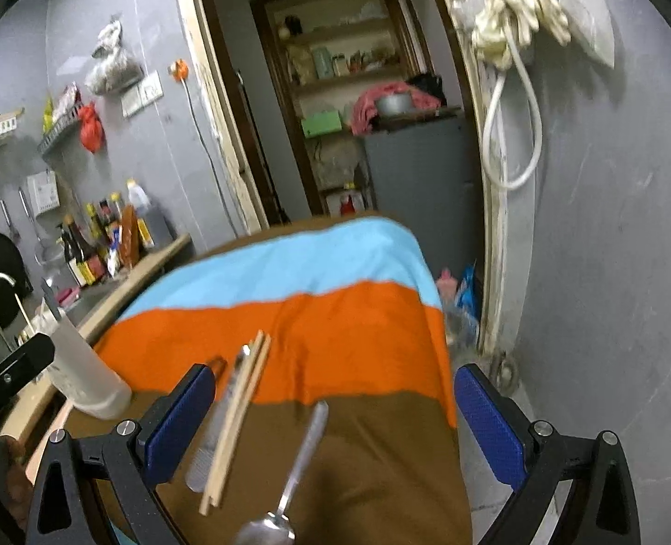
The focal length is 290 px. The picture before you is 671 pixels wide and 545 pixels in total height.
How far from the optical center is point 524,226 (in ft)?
2.314

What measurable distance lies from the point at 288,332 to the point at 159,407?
233 mm

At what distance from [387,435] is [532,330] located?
34.66 inches

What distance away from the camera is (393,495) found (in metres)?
0.130

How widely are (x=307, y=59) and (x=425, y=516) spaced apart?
2181 millimetres

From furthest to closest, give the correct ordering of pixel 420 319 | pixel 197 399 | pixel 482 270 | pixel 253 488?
pixel 482 270, pixel 420 319, pixel 253 488, pixel 197 399

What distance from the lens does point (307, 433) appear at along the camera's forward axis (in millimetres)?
184

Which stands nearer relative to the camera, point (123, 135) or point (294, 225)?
point (294, 225)

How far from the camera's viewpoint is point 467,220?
44.12 inches

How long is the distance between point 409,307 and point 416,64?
6.044 ft

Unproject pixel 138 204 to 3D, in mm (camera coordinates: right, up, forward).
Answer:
(-602, 215, 707)

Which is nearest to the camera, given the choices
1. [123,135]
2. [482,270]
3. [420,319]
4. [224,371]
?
[224,371]

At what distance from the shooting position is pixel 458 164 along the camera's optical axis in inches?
39.97

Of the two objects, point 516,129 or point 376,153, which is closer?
point 516,129

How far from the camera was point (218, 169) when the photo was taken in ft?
2.411

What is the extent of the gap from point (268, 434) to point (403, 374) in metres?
0.120

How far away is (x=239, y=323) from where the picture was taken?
33.6 centimetres

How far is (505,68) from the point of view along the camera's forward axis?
0.416 m

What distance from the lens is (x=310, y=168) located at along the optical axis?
190.8 centimetres

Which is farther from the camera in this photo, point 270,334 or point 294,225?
point 294,225

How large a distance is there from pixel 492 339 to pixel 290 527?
1048 mm

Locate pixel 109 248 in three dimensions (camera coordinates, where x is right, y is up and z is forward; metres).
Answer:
(-0.810, 0.096, 0.788)

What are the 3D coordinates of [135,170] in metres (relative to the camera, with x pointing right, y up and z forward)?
(-0.660, 0.348, 0.732)
